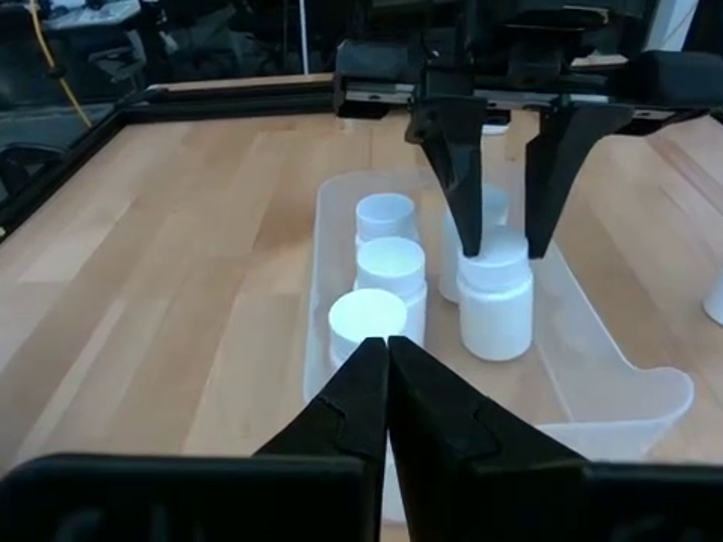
The breadth of the bottle seen at (496, 280) is about 0.04 m.
Judging from the image, the bottle seen at (496, 280) is about 0.08 m long.
